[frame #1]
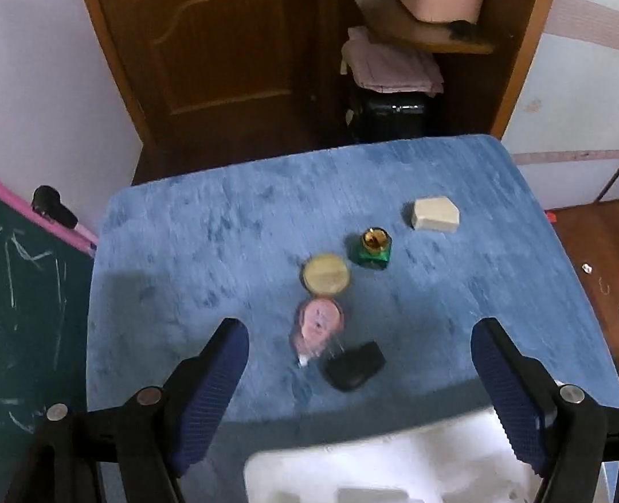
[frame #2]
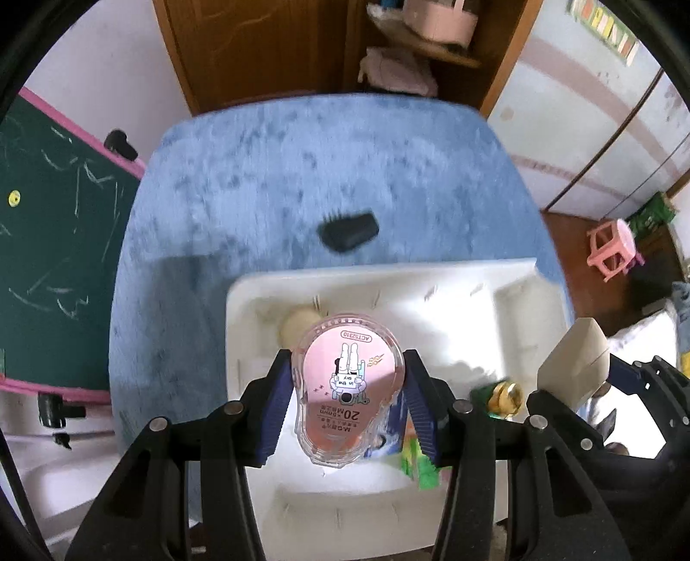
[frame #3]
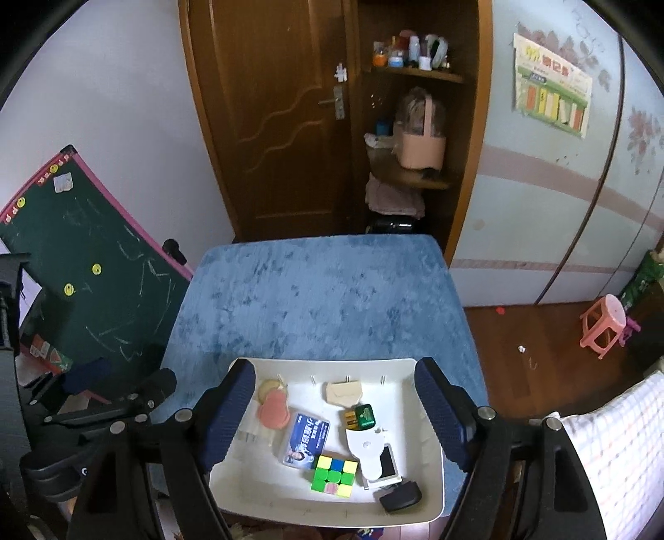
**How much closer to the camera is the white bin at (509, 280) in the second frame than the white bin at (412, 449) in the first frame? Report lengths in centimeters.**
5.3 cm

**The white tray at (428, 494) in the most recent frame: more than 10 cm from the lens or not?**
Yes

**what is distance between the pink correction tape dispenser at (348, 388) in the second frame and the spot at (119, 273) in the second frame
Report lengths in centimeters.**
36.7 cm

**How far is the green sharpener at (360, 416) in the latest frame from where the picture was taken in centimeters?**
34.4 cm

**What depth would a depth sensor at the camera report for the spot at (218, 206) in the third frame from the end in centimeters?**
47.3 cm

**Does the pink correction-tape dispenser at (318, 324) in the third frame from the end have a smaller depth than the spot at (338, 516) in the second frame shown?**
No

